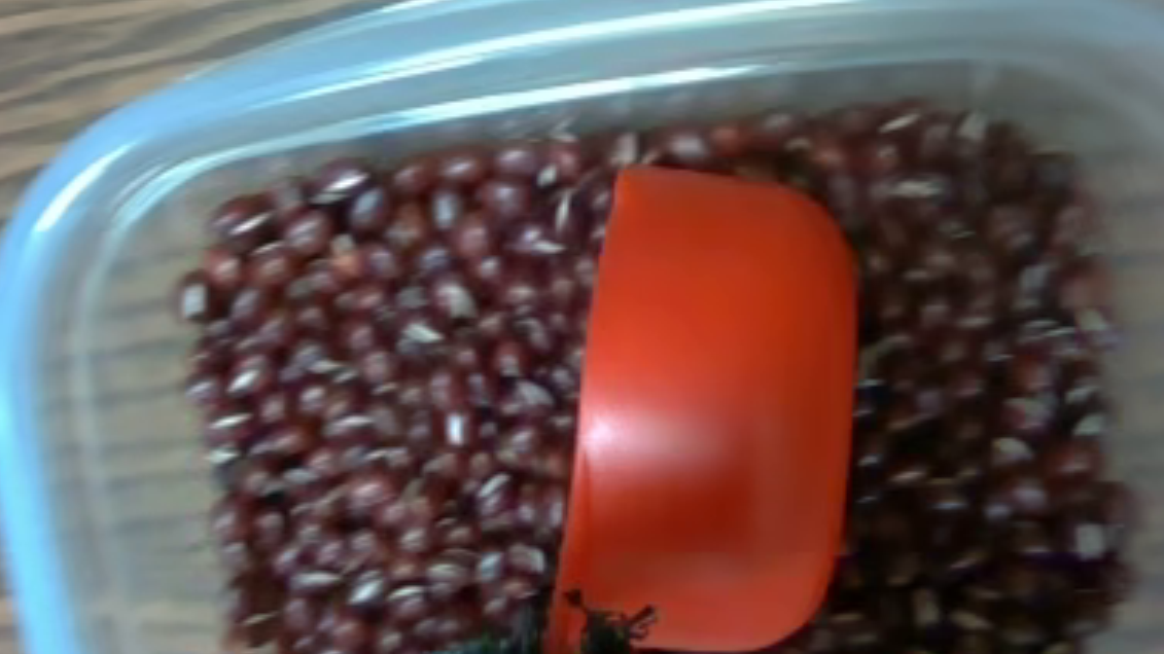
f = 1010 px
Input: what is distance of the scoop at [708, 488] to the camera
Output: About 11.2 cm
